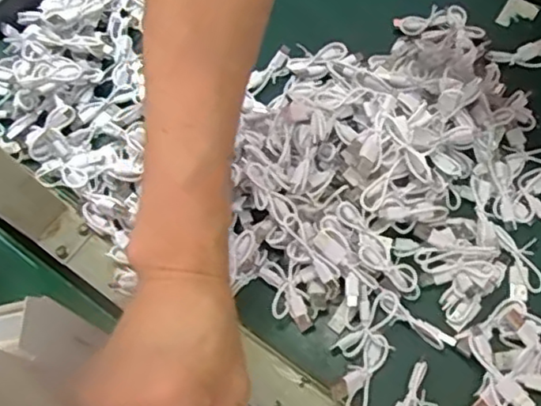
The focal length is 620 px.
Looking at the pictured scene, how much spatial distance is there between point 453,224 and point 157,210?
0.237 m

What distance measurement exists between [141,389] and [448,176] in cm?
28.7

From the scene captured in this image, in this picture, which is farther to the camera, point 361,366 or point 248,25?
point 361,366

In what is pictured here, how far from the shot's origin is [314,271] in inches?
18.57

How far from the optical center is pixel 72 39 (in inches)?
23.09

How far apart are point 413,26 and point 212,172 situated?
0.299 m

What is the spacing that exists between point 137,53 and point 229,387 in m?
0.355

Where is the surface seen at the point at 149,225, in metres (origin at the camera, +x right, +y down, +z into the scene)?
(-0.069, 0.012, 0.373)

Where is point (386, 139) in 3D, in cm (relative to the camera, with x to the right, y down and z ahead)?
(8.8, -4.8, 45.8)

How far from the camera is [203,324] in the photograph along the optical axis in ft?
1.148

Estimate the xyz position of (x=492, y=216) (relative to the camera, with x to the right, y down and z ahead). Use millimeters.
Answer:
(175, 10, 481)

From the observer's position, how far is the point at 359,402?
0.454m

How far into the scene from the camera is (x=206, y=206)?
1.207 feet

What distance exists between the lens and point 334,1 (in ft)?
2.103

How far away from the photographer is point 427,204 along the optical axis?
471 millimetres

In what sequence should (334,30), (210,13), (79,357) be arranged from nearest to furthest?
1. (210,13)
2. (79,357)
3. (334,30)

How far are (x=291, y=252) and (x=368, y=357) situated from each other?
0.311ft

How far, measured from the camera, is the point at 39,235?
54.2 cm

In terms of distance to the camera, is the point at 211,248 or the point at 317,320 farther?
the point at 317,320

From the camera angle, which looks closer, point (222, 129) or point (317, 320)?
point (222, 129)

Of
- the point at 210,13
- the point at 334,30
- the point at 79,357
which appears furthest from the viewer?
the point at 334,30

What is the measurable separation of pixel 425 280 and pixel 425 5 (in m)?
0.297

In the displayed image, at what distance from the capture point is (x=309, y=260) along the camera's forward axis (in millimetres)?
471
